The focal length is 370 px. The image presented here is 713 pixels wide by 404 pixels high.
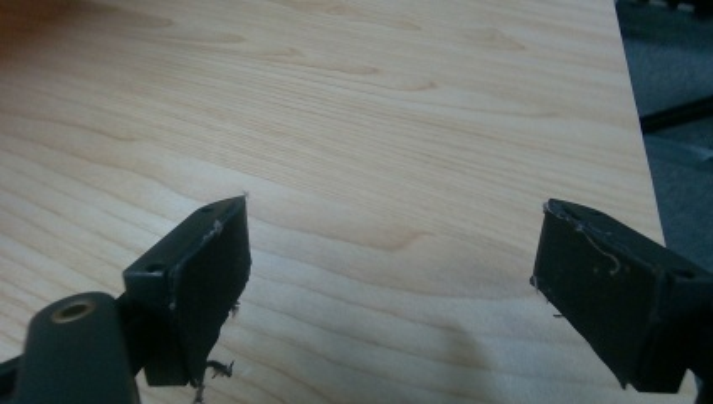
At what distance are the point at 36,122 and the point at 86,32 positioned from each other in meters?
0.08

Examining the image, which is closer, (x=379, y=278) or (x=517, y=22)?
(x=379, y=278)

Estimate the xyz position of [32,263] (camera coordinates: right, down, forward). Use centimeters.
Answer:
(-11.2, 2.1, 12.5)

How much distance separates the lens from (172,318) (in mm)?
64

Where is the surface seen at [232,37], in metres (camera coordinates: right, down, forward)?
(-0.074, -0.099, 0.220)

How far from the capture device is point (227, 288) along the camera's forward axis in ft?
0.27

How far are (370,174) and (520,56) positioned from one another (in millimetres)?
141

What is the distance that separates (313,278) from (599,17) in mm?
284

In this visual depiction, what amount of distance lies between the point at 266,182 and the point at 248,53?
0.331 ft

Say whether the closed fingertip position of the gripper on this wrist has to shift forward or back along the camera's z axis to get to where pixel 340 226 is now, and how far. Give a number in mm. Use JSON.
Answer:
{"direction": "forward", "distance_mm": 29}

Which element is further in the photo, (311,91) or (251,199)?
(311,91)

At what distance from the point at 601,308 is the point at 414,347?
5.8 centimetres

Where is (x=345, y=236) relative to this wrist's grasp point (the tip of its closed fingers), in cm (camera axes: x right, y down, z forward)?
(-1.3, 0.7, 2.7)

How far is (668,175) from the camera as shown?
1.04m

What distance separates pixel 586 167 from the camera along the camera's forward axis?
17.0cm

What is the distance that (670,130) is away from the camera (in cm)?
115.8

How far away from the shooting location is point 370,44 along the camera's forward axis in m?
0.22

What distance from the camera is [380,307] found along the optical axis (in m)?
0.12

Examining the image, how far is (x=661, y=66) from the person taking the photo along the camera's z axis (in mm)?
1356

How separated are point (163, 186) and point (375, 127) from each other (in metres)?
0.10

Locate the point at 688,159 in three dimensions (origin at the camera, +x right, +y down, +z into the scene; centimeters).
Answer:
(99.3, -12.7, 108.3)

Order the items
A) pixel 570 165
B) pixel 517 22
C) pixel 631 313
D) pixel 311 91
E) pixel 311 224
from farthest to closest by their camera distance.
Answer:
1. pixel 517 22
2. pixel 311 91
3. pixel 570 165
4. pixel 311 224
5. pixel 631 313

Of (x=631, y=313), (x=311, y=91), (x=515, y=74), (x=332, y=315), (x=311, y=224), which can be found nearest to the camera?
(x=631, y=313)

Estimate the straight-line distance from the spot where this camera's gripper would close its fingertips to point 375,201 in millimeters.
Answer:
39

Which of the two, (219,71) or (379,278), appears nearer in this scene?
(379,278)

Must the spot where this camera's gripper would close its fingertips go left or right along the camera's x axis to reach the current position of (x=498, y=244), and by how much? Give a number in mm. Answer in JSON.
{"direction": "right", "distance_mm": 46}

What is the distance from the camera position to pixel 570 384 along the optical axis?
4.39 inches
